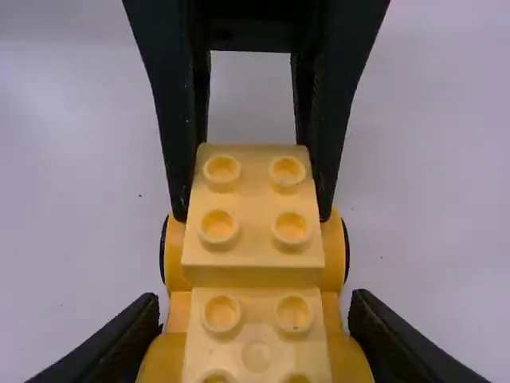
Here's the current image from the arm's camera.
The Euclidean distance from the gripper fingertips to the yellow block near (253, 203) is 3.6 cm.
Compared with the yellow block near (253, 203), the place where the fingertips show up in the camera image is lower.
